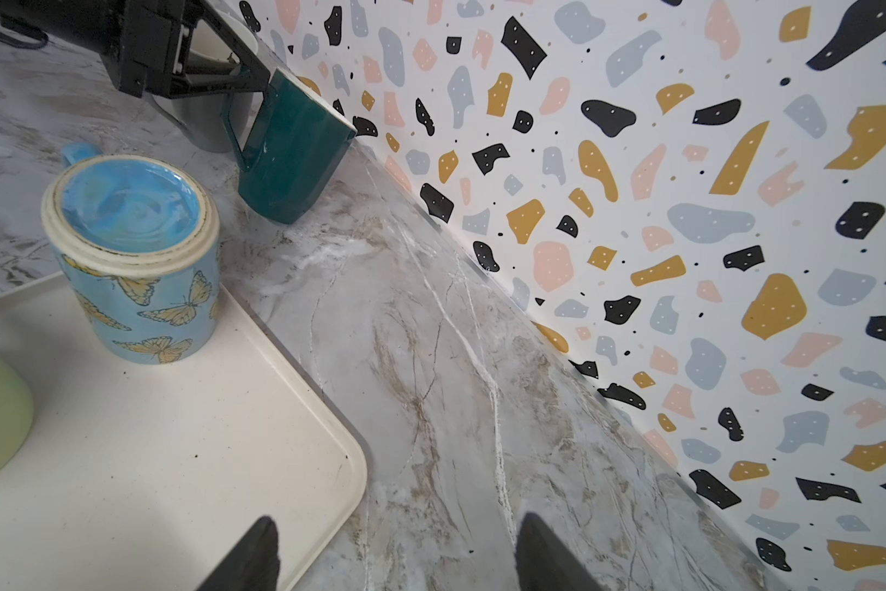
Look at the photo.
Question: If I nudge the blue butterfly mug at (x=129, y=216) horizontally to increase its separation from the gripper, does it move left or right?
Answer: left

Question: Suppose a grasp at the current spot misses the blue butterfly mug at (x=129, y=216). Seen from the camera, which side of the empty grasp is the blue butterfly mug at (x=129, y=216) on, left or right?
Answer: left

